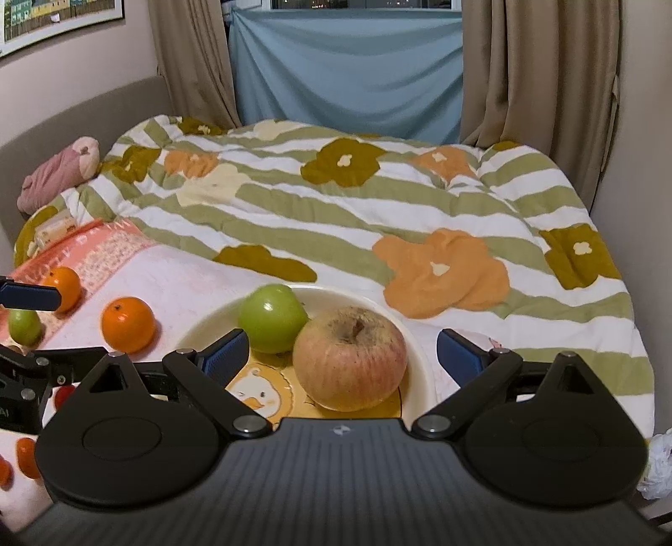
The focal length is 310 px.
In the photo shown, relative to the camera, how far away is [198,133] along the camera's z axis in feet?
4.33

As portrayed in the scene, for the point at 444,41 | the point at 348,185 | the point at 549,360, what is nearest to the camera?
the point at 549,360

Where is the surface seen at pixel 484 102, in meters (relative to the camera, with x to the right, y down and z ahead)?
(0.511, -0.562, 0.932)

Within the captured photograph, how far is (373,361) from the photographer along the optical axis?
0.17 metres

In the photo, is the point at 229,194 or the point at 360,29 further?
the point at 360,29

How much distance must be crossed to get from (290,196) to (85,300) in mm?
581

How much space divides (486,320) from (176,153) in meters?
1.14

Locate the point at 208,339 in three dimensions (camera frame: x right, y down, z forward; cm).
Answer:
(-11.1, 6.7, 24.3)

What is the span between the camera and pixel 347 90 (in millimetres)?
1296

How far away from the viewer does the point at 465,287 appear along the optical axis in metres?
0.54

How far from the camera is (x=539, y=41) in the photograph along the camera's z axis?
0.68 m

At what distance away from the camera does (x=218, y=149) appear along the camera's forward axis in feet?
3.71

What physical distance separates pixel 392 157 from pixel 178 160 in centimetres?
75.9

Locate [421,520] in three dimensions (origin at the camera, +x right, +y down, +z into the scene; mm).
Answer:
(12, 38, 33)

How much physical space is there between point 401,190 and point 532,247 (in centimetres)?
33.6

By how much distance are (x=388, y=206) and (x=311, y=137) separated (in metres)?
0.49

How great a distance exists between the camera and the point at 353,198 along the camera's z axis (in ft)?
2.53

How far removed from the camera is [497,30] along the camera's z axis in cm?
71.1

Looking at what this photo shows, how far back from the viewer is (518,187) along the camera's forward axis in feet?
2.62

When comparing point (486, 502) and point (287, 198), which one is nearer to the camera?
point (486, 502)

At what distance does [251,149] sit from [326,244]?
2.123ft

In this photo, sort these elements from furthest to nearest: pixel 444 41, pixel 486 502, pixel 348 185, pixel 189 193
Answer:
pixel 444 41 > pixel 189 193 > pixel 348 185 > pixel 486 502
